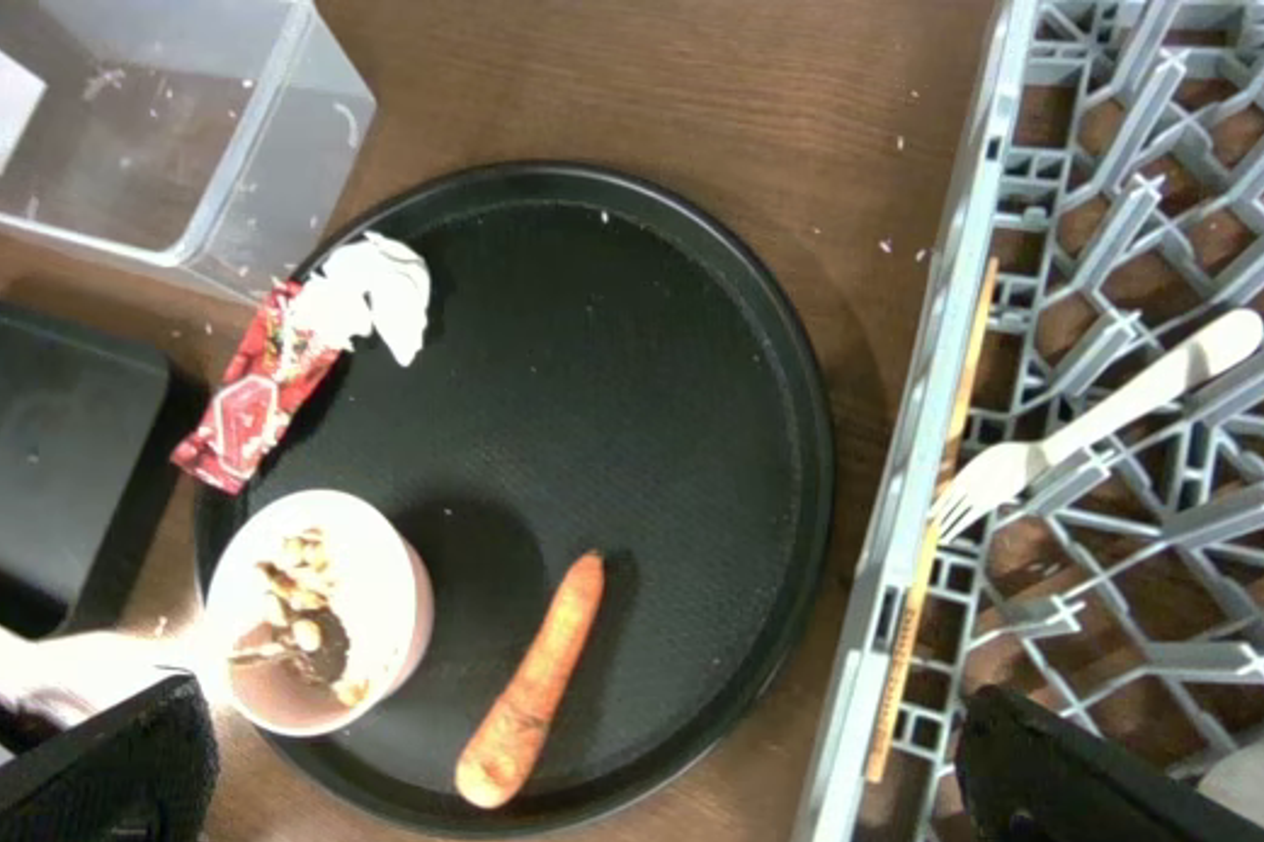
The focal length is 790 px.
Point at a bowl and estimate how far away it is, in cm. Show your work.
Pixel: (379, 602)
Edges: (229, 697), (394, 532)
Size in pixels = √((394 − 229)² + (697 − 532)²) = 233 px
Real size ≈ 11.5 cm
Depth = focal length × real size ÷ size in pixels = 790 × 11.5 ÷ 233 = 39.0 cm
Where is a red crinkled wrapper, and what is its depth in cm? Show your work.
Pixel: (246, 423)
Edges: (226, 367), (293, 411)
Size in pixels = √((293 − 226)² + (411 − 367)²) = 80 px
Real size ≈ 4.8 cm
Depth = focal length × real size ÷ size in pixels = 790 × 4.8 ÷ 80 = 47.4 cm
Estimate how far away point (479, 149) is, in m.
0.499
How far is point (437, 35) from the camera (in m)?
0.534
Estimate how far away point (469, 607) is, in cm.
41.8
